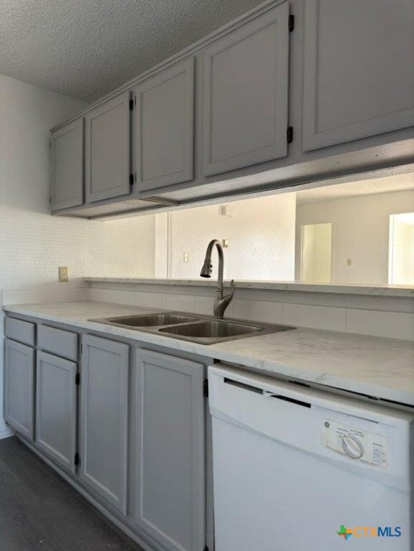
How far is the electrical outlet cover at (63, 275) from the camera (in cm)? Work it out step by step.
Endpoints: (63, 266), (63, 282)
Physical span ≈ 11.8 cm
Span in pixels = 282 - 266 = 16 px
Focal length ≈ 390 px
Depth = focal length * physical span / span in pixels = 390 * 11.8 / 16 = 287.6 cm
